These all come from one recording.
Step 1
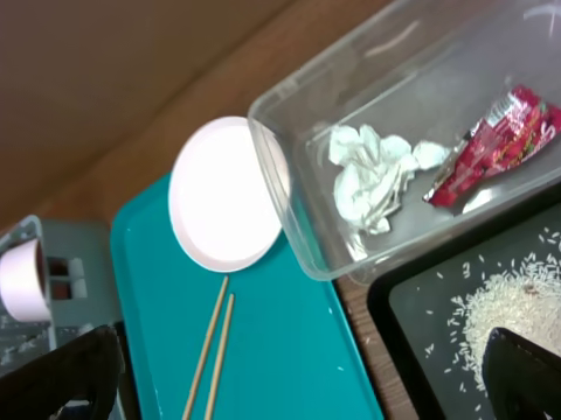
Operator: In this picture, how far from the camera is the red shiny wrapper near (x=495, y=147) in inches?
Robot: 12.8 inches.
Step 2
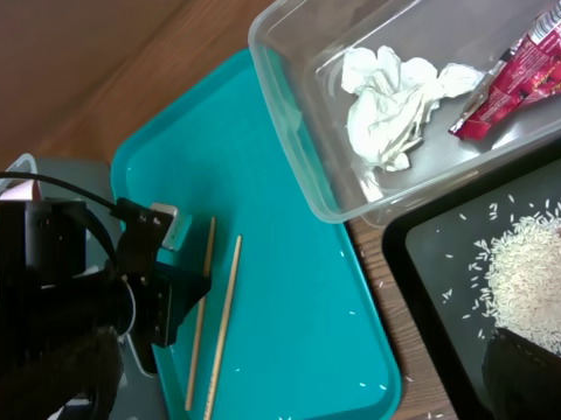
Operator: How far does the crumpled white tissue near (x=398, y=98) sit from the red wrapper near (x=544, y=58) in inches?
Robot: 4.3 inches.
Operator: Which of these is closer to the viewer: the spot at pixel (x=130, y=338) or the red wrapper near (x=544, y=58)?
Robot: The red wrapper near (x=544, y=58).
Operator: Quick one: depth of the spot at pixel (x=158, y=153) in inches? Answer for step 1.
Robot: 22.8 inches.
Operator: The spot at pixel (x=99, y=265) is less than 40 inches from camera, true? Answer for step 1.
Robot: Yes.
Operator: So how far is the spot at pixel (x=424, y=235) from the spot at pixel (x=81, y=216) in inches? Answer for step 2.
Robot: 11.1 inches.
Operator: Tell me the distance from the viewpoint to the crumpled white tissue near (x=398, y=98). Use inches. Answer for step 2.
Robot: 12.6 inches.
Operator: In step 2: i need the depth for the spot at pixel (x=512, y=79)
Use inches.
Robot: 10.8 inches.
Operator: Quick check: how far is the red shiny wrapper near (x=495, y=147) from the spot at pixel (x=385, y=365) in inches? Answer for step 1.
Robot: 8.9 inches.
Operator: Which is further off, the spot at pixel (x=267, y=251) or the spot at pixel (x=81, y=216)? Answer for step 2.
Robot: The spot at pixel (x=267, y=251).
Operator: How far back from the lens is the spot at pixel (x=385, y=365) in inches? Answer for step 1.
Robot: 14.1 inches.
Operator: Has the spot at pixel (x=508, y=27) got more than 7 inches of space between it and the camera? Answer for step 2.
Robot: Yes.
